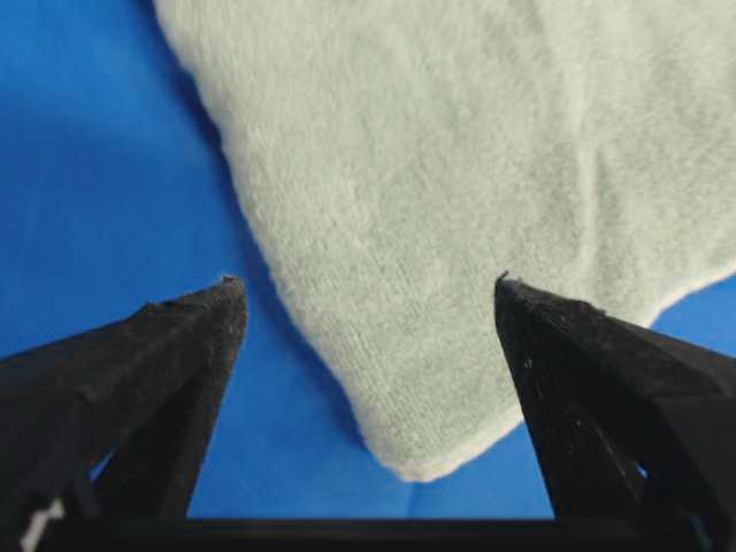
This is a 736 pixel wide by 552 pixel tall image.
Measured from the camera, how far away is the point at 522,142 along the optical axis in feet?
0.849

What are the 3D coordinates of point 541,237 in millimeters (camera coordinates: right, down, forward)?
(65, -12, 257)

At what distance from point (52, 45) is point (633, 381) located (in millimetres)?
216

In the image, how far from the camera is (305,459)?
25.7 centimetres

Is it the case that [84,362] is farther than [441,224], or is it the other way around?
[441,224]

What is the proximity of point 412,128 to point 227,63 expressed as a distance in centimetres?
6.5

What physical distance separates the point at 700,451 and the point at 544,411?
5.0cm

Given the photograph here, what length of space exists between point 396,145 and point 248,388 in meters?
0.098

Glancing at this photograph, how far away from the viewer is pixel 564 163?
0.261m

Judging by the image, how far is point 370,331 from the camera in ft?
0.777

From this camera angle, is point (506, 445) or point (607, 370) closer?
point (607, 370)

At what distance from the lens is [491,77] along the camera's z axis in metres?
0.259

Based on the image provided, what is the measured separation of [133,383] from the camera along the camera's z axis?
0.335 ft

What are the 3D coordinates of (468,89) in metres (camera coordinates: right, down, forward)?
(0.040, -0.064, 0.257)

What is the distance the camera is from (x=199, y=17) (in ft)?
0.771

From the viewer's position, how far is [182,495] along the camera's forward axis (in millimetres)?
128

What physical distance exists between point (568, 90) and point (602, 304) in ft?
0.256

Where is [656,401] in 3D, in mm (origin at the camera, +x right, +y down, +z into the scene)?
(38, 17, 92)

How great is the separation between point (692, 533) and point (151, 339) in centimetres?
8.0

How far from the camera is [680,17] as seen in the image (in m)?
0.276
